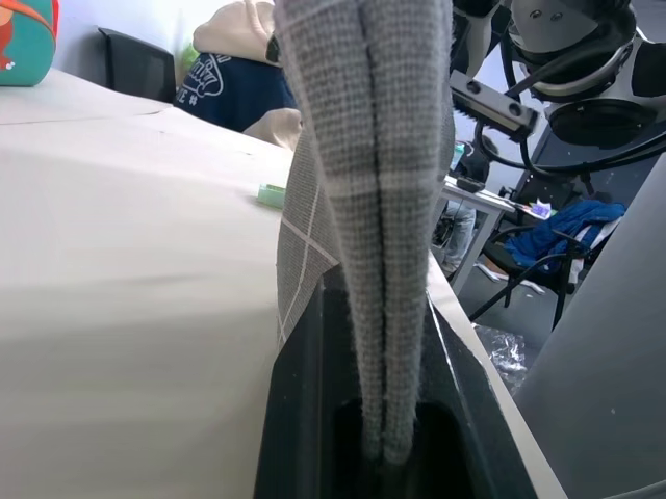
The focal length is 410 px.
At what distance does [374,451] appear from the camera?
0.197 ft

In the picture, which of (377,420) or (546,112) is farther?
(546,112)

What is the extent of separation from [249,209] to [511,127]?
0.232 m

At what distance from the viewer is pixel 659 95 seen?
0.281 m

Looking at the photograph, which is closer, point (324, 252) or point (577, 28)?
point (324, 252)

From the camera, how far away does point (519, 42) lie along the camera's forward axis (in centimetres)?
24.7

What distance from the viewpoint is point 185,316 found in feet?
0.624

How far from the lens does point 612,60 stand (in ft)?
0.862

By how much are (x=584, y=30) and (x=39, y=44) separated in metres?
0.505

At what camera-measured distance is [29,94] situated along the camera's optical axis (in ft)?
1.470

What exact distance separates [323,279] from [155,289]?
14.8 centimetres

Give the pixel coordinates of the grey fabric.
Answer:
(379, 209)

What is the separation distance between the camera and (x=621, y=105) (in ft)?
0.944

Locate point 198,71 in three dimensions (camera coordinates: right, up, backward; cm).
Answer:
(-29.7, 40.5, -91.4)

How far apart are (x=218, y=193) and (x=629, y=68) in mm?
325

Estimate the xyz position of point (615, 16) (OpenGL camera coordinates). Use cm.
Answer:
(16.6, 13.8, -23.7)

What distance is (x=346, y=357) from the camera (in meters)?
0.065

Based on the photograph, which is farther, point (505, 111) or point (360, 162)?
point (505, 111)
